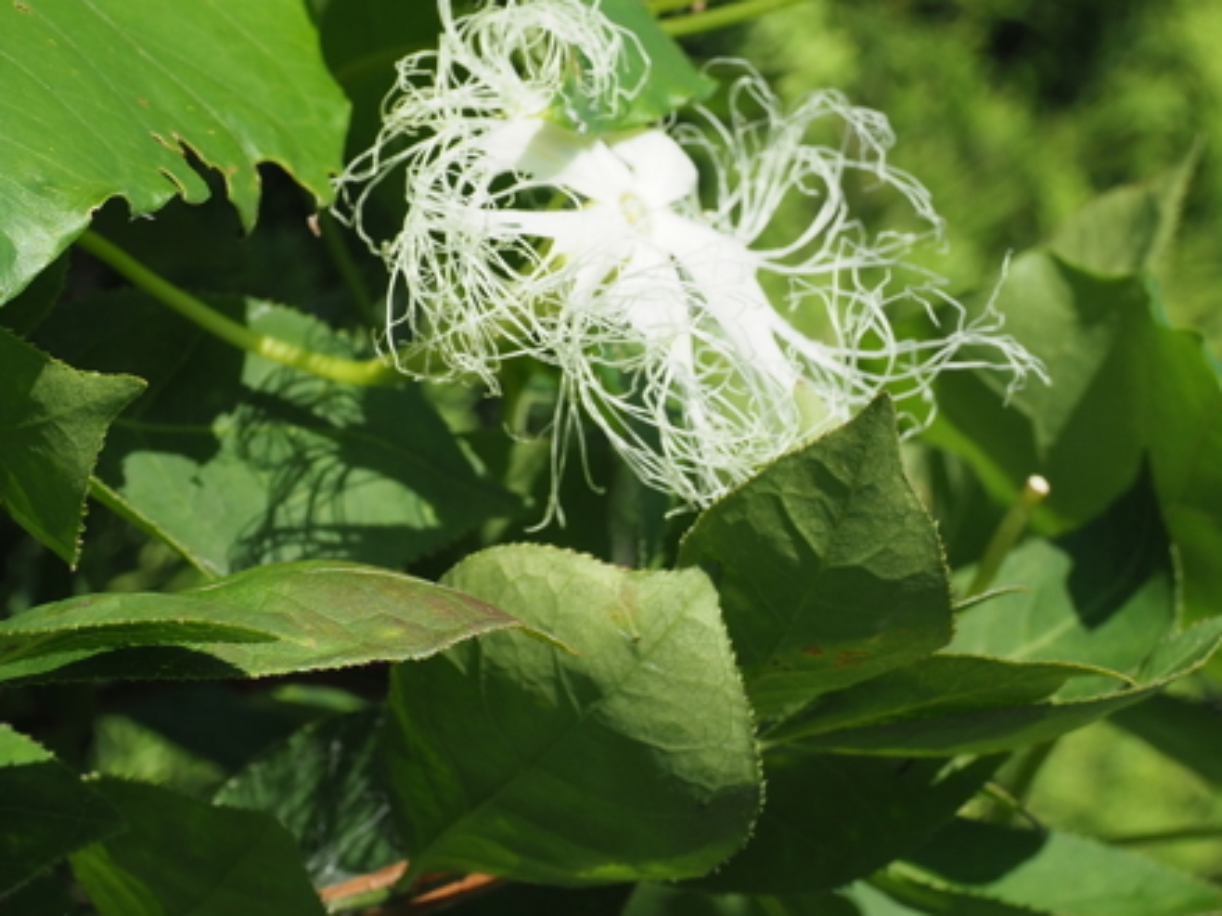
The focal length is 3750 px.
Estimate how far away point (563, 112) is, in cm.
35.3
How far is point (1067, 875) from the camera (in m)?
0.379
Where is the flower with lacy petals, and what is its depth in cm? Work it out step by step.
Position in the image: (649, 246)
Endpoints: (382, 126), (1022, 377)
Size in pixels = √((1022 - 382)² + (377 - 126)²) = 687 px
Real size ≈ 6.5 cm
Depth = focal length · real size / size in pixels = 3750 · 6.5 / 687 = 35.5 cm
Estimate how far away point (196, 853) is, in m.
0.329
